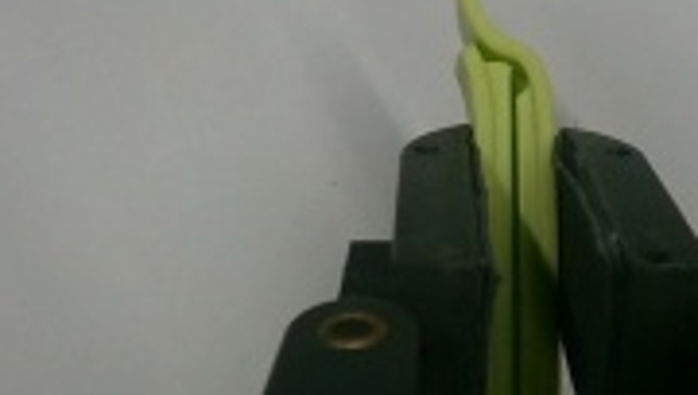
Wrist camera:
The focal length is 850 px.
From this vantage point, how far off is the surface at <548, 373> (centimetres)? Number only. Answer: 9.2
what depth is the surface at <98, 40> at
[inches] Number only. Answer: 6.0
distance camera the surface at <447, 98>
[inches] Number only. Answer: 5.6
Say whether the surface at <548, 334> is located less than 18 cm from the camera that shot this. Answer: Yes
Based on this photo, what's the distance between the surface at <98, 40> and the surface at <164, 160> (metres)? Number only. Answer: 0.026
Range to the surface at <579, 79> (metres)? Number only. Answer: 0.141
